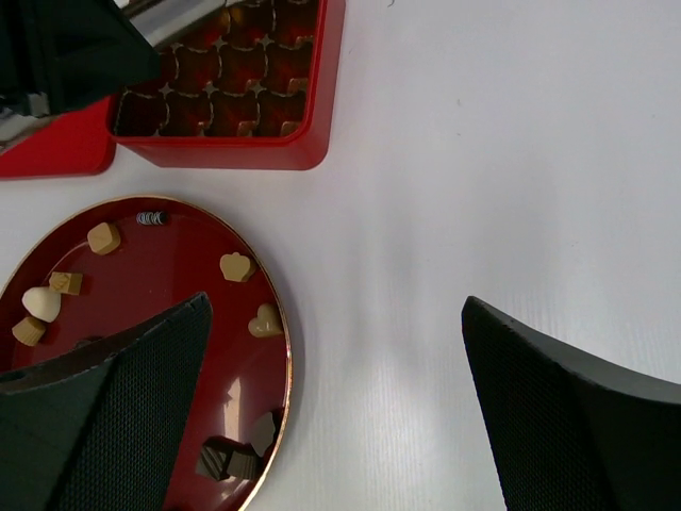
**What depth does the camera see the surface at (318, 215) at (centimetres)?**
~35.7 centimetres

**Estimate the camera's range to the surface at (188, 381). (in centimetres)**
~12.9 centimetres

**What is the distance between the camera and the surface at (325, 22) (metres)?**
~0.330 metres

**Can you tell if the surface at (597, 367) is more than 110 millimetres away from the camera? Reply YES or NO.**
NO

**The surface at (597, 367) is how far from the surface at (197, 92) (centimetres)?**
~37.3 centimetres

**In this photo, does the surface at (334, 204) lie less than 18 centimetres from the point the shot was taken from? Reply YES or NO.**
NO

